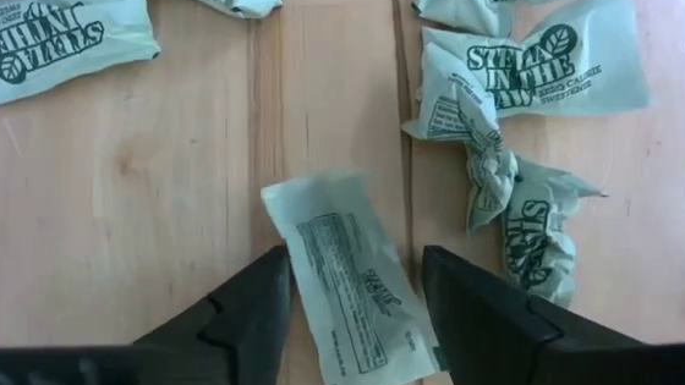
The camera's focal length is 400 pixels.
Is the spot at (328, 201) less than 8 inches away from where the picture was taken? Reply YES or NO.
YES.
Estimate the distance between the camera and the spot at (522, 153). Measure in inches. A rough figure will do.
The spot at (522, 153) lies at roughly 5 inches from the camera.
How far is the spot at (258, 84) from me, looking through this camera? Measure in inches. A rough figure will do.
The camera sees the spot at (258, 84) at a depth of 4 inches.
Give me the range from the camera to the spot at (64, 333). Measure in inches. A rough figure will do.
The camera sees the spot at (64, 333) at a depth of 4 inches.
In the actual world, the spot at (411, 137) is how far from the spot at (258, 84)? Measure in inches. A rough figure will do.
The segment joining the spot at (411, 137) and the spot at (258, 84) has a length of 2 inches.
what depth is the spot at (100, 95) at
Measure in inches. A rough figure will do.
From the lens, the spot at (100, 95) is about 4 inches away.
